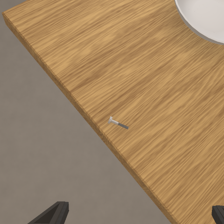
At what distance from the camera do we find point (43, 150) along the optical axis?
45.97 inches

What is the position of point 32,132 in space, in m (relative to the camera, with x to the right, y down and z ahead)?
(-0.370, 0.097, 1.186)

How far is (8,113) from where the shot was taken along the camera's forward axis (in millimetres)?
1199

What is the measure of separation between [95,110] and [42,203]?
0.900 meters

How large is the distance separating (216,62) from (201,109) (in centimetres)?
8.7

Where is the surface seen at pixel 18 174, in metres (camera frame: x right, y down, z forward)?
(-0.408, 0.273, 1.119)

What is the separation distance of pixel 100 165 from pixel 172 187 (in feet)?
2.921

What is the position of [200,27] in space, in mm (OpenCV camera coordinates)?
(142, -136, 406)

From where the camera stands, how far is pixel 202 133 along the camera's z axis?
34.9 cm

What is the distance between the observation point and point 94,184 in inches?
45.43

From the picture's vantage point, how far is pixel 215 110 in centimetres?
36.5

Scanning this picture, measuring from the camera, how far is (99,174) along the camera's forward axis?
46.12 inches

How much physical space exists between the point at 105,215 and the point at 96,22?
94.3cm

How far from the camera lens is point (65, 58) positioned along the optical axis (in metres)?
0.354

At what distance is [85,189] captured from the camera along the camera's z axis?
1141 millimetres

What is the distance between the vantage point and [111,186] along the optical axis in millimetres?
1162
